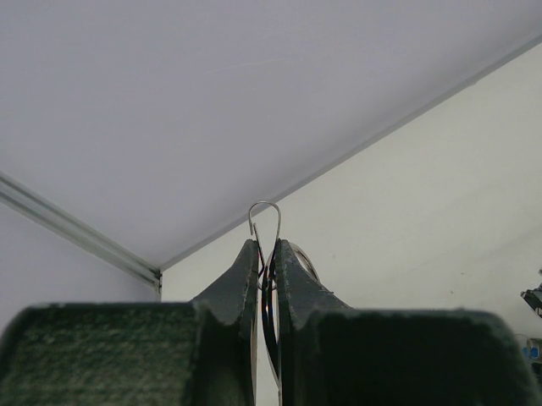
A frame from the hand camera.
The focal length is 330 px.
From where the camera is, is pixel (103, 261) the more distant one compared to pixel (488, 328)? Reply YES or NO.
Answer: YES
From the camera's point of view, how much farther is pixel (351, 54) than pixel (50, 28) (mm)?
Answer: Approx. 103 mm
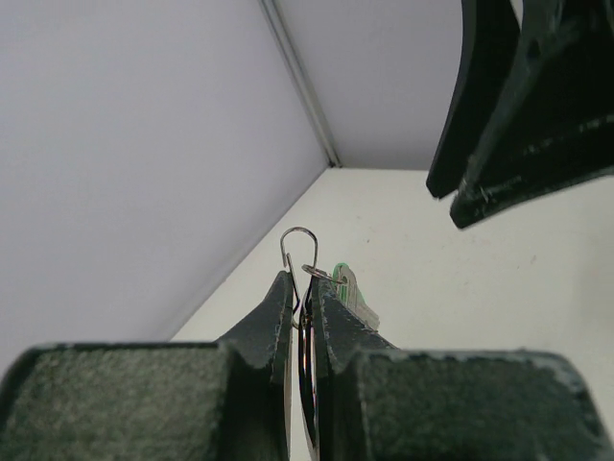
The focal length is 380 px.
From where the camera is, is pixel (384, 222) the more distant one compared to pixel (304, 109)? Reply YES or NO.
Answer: NO
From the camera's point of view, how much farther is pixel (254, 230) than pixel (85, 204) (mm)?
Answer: Approx. 261 mm
